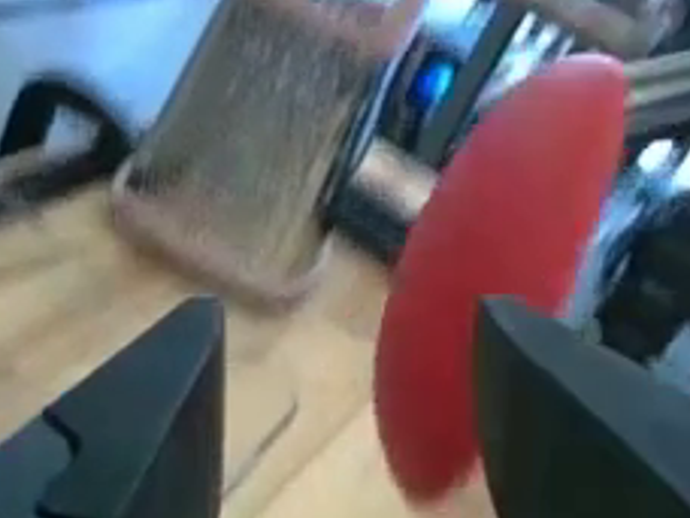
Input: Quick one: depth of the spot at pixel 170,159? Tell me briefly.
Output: That's 0.654 m.
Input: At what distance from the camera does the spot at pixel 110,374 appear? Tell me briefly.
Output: About 0.082 m.
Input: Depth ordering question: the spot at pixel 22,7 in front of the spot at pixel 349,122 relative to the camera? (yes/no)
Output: no
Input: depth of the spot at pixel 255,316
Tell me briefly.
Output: Close to 0.646 m.
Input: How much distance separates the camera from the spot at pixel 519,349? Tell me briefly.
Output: 0.092 m or so.
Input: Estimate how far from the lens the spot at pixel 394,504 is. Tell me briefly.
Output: 0.567 m.
